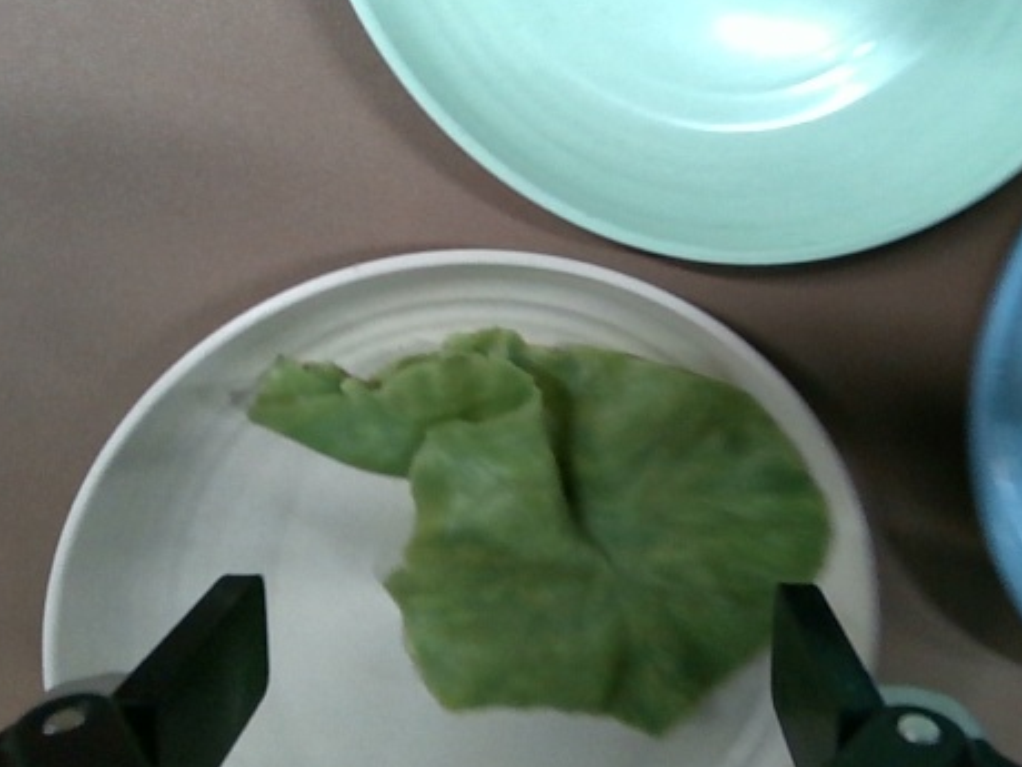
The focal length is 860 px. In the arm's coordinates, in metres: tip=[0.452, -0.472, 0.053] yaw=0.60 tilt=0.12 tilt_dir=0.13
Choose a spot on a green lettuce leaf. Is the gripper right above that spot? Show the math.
Green lettuce leaf: pixel (569, 523)
Spot straight below the gripper: (512, 529)
Gap right in the picture ≈ 0.014 m
Gap up in the picture ≈ -0.001 m
Picture right, in the arm's axes = (cos(yaw), sin(yaw)) = (cos(0.60), sin(0.60)) = (0.825, 0.565)
Picture up, in the arm's axes = (-sin(yaw), cos(yaw)) = (-0.565, 0.825)
Move = gap right × picture right + gap up × picture up = 0.014 × (0.825, 0.565) + (-0.001) × (-0.565, 0.825) = (0.012, 0.007) m
Goal = tip + move = (0.452, -0.472) + (0.012, 0.007) = (0.464, -0.465) m
Distance to move = √(0.012² + 0.007²) = 0.014 m
Lined up (within 0.02 m)? 0.014 < 0.02, so yes
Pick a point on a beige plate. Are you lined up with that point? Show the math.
Beige plate: pixel (194, 467)
Spot straight below the gripper: (512, 529)
Gap right in the picture ≈ -0.075 m
Gap up in the picture ≈ 0.018 m
Picture right, in the arm's axes = (cos(yaw), sin(yaw)) = (cos(0.60), sin(0.60)) = (0.825, 0.565)
Picture up, in the arm's axes = (-sin(yaw), cos(yaw)) = (-0.565, 0.825)
Move = gap right × picture right + gap up × picture up = -0.075 × (0.825, 0.565) + 0.018 × (-0.565, 0.825) = (-0.072, -0.028) m
Goal = tip + move = (0.452, -0.472) + (-0.072, -0.028) = (0.380, -0.500) m
Distance to move = √((-0.072)² + (-0.028)²) = 0.077 m
Lined up (within 0.02 m)? 0.077 ≥ 0.02, so no
